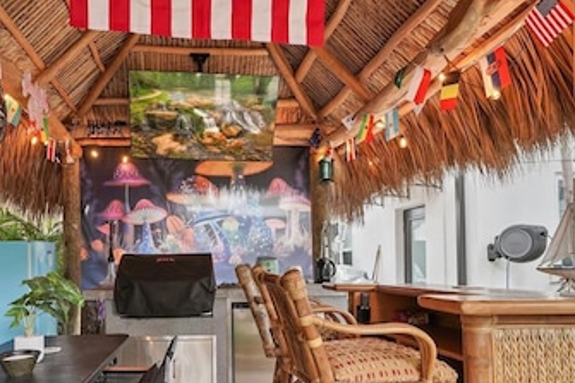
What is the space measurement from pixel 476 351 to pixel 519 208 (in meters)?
8.64

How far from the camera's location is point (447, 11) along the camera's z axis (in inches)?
158

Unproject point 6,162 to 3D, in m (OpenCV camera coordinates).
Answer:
(-3.30, -0.35, 5.32)

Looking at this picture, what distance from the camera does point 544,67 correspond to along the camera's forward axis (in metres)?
4.09

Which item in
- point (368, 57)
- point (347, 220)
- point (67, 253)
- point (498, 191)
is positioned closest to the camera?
point (368, 57)

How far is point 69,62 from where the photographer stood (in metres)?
4.93

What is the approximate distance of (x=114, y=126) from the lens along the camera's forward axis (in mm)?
6432

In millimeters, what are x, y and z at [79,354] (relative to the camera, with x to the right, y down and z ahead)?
(-1226, 961, 2657)

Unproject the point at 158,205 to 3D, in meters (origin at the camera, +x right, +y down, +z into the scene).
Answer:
(-1.81, 0.20, 6.58)

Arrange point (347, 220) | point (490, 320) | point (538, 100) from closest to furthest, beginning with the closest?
point (490, 320), point (538, 100), point (347, 220)

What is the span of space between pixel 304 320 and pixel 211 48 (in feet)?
15.3

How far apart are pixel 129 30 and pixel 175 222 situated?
14.3 ft

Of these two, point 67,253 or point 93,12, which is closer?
point 93,12

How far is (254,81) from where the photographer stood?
5.67 meters

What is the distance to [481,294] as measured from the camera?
2.43m

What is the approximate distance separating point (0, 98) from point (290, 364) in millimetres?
2762

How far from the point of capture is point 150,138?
18.3ft

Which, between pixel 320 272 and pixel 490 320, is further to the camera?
pixel 320 272

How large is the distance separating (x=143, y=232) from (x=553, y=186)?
744 cm

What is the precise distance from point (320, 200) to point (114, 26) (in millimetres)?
4772

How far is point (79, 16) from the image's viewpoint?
7.89 ft

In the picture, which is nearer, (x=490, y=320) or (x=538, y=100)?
(x=490, y=320)

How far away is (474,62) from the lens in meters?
4.00
